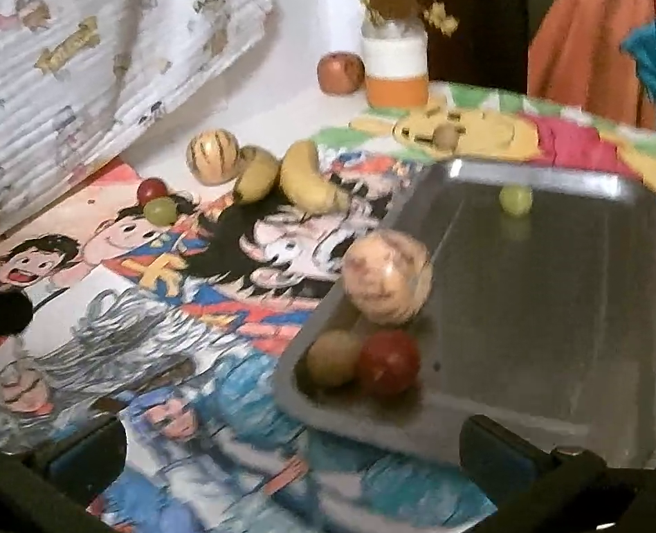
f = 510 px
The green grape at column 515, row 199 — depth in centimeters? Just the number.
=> 37.7
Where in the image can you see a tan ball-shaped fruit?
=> column 332, row 358
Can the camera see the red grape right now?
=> Yes.
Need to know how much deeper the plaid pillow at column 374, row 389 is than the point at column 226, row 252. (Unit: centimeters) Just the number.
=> No plaid pillow in this image.
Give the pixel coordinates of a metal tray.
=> column 598, row 345
